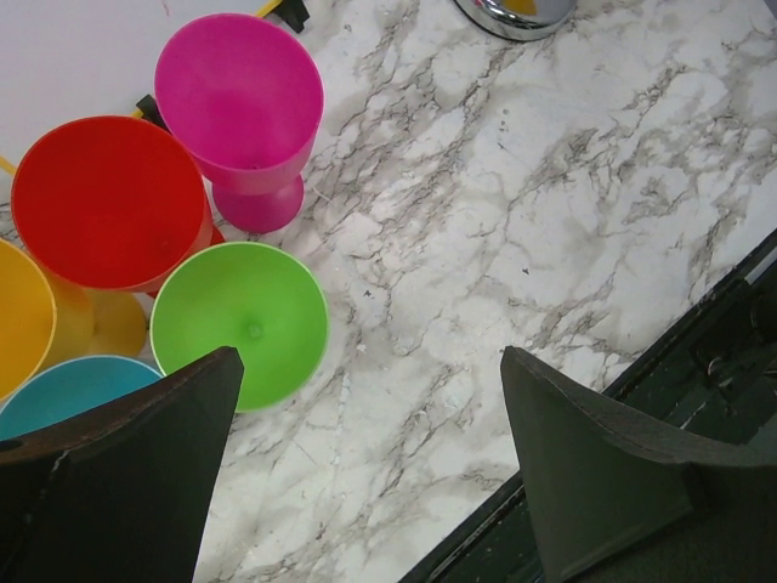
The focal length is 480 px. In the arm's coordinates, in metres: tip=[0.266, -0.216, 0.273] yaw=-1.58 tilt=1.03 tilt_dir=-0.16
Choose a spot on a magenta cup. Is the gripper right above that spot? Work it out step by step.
Magenta cup: at (238, 88)
Spot straight below the gripper: (312, 361)
Offset right in the image ≈ -0.057 m
Offset up in the image ≈ 0.165 m
Image right, in the arm's axes = (cos(yaw), sin(yaw)) = (cos(-1.58), sin(-1.58)) = (-0.009, -1.000)
Image up, in the arm's axes = (-sin(yaw), cos(yaw)) = (1.000, -0.009)
Move = offset right × image right + offset up × image up = -0.057 × (-0.009, -1.000) + 0.165 × (1.000, -0.009) = (0.166, 0.056) m
New position = tip + move = (0.266, -0.216) + (0.166, 0.056) = (0.432, -0.160) m
Length of the move = √(0.166² + 0.056²) = 0.175 m
Lined up (within 0.02 m)? 0.175 ≥ 0.02, so no
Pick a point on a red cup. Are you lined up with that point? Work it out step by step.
Red cup: at (112, 209)
Spot straight below the gripper: (312, 361)
Offset right in the image ≈ -0.123 m
Offset up in the image ≈ 0.085 m
Image right, in the arm's axes = (cos(yaw), sin(yaw)) = (cos(-1.58), sin(-1.58)) = (-0.009, -1.000)
Image up, in the arm's axes = (-sin(yaw), cos(yaw)) = (1.000, -0.009)
Move = offset right × image right + offset up × image up = -0.123 × (-0.009, -1.000) + 0.085 × (1.000, -0.009) = (0.086, 0.122) m
New position = tip + move = (0.266, -0.216) + (0.086, 0.122) = (0.352, -0.094) m
Length of the move = √(0.086² + 0.122²) = 0.149 m
Lined up (within 0.02 m)? 0.149 ≥ 0.02, so no
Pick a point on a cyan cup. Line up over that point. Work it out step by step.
Cyan cup: at (77, 385)
Spot straight below the gripper: (312, 361)
Offset right in the image ≈ -0.128 m
Offset up in the image ≈ -0.013 m
Image right, in the arm's axes = (cos(yaw), sin(yaw)) = (cos(-1.58), sin(-1.58)) = (-0.009, -1.000)
Image up, in the arm's axes = (-sin(yaw), cos(yaw)) = (1.000, -0.009)
Move = offset right × image right + offset up × image up = -0.128 × (-0.009, -1.000) + (-0.013) × (1.000, -0.009) = (-0.012, 0.128) m
New position = tip + move = (0.266, -0.216) + (-0.012, 0.128) = (0.254, -0.088) m
Length of the move = √((-0.012)² + 0.128²) = 0.129 m
Lined up to begin with (within 0.02 m)? 0.129 ≥ 0.02, so no
